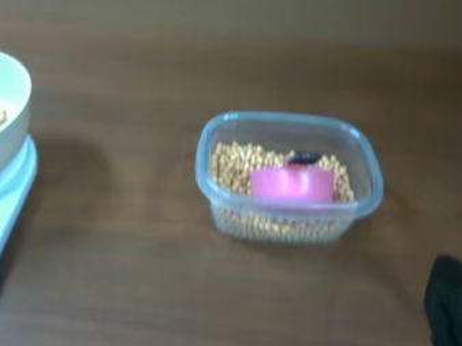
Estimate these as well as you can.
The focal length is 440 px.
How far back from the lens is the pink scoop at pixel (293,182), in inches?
14.2 inches.

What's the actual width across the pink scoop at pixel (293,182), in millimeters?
30 millimeters.

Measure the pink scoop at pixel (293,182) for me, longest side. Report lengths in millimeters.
67 millimeters.

